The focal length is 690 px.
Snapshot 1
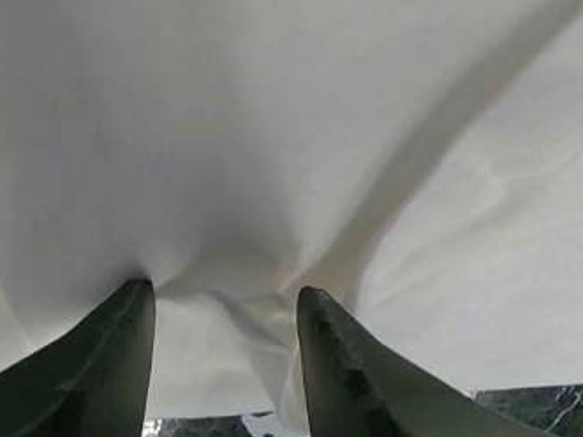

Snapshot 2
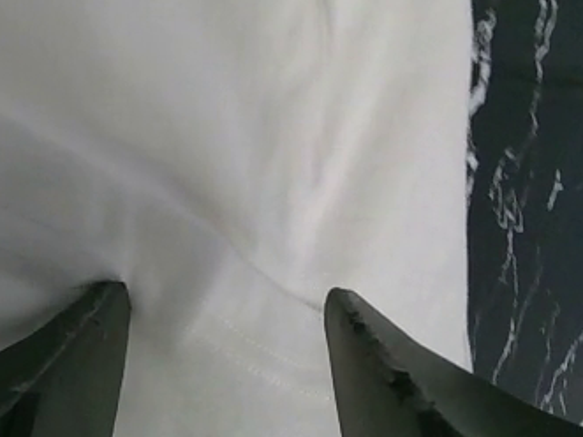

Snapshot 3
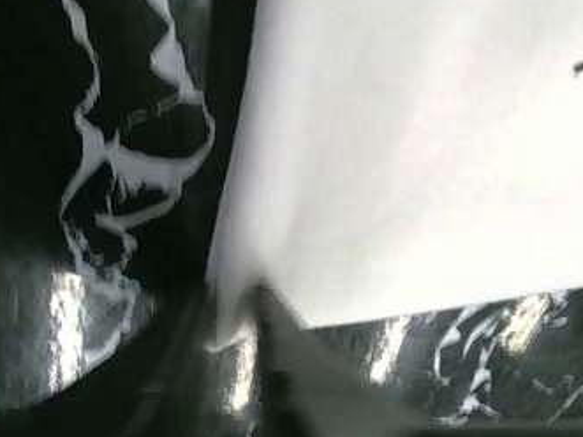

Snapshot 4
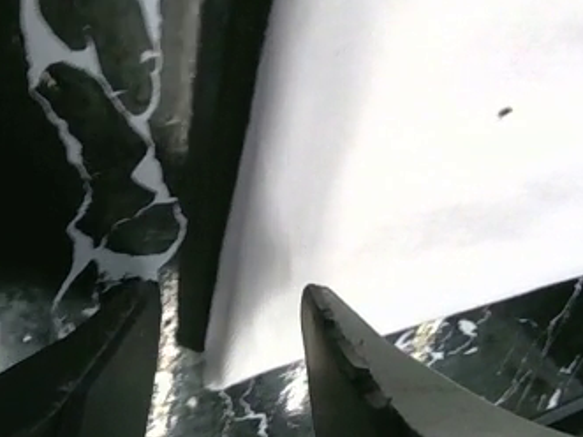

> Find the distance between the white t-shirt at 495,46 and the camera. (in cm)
Approx. 14.7 cm.
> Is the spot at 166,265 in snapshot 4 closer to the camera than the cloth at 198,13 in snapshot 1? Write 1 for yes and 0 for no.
0
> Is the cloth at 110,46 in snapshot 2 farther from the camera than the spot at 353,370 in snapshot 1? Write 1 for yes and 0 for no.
1
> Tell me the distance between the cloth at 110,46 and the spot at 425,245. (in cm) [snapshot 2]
Approx. 12.6 cm.
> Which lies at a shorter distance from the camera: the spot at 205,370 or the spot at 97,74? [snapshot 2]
The spot at 97,74.
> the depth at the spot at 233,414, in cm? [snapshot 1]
Approx. 20.2 cm.
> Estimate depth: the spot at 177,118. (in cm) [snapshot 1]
Approx. 13.1 cm.
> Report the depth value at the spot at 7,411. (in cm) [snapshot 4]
Approx. 7.6 cm.
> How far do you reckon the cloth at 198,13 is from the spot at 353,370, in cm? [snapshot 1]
Approx. 6.7 cm.
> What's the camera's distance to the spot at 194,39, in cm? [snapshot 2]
Approx. 14.7 cm.
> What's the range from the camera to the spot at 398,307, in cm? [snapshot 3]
Approx. 18.3 cm.
